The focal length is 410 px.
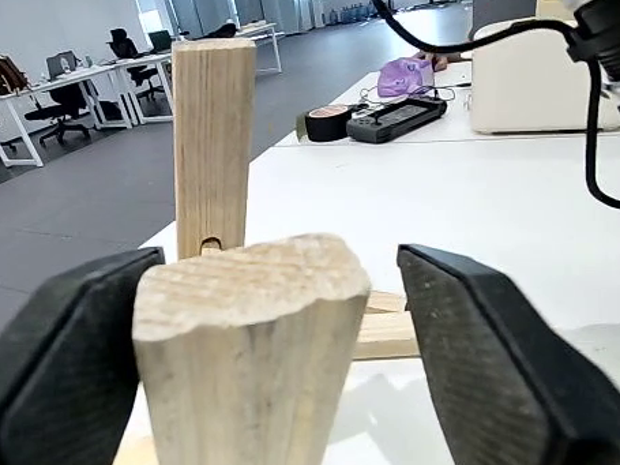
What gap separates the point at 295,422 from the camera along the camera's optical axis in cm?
9.0

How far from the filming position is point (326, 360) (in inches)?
3.30

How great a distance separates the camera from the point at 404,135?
0.83 m

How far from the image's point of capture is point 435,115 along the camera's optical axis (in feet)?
2.79

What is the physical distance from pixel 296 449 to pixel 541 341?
63 mm

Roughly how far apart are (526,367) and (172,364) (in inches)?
2.20

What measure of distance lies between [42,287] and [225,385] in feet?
0.12

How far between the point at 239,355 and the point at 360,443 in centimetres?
23.3

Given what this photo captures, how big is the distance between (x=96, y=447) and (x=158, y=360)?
1.7cm

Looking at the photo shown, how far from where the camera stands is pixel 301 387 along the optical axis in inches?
3.34

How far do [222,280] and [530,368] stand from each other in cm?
5.5

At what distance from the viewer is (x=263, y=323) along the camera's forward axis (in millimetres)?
72

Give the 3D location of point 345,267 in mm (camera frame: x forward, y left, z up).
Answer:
(85, -7, -7)

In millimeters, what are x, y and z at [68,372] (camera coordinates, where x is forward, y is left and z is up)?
(60, 36, -21)

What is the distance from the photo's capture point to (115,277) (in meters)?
0.08

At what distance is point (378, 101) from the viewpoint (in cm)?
95.7

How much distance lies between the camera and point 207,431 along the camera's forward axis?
3.27 inches

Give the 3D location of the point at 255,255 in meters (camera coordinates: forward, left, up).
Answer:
(0.089, 0.012, -0.005)
